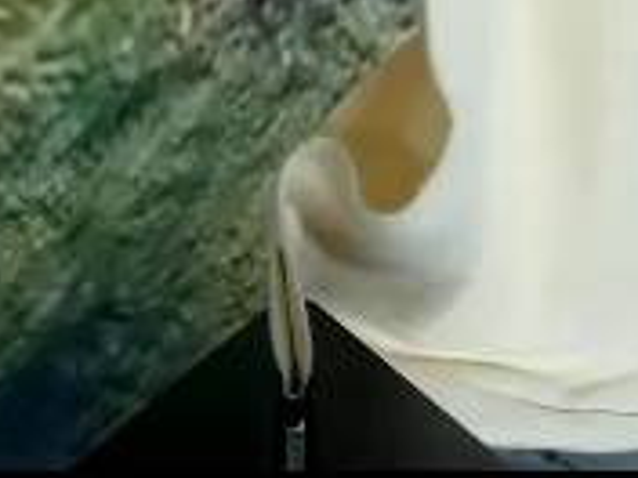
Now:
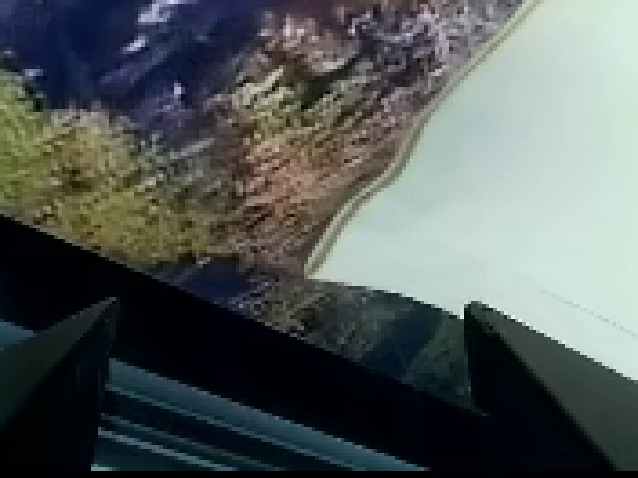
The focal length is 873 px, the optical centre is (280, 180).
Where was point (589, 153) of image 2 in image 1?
[538, 100]
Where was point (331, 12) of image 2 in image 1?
moved
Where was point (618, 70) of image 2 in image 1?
out of view
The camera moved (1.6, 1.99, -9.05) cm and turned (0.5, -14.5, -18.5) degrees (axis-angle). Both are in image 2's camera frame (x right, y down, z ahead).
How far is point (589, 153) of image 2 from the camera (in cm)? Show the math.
Same point in image 1: (538, 100)
Lens distortion: small
With the camera's turn undone = (538, 100) rotated by (-0.5, 14.5, 18.5) degrees = (813, 233)
Disparity in x = 813 − 589 = 224 px
Pixels from centre = 813 − 280 = 533 px
Depth = (focal length × move right − pixels from centre × move ahead) / disparity = (873 × 1.6 − 533 × (-9.05)) / 224 = (1396.8 − (-4823.65)) / 224 = 6220.45 / 224 = 27.8 cm
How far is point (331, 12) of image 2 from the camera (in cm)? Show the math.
Same point in image 1: it moved, so can't triangulate
Estimated depth ≈ 22.9 cm
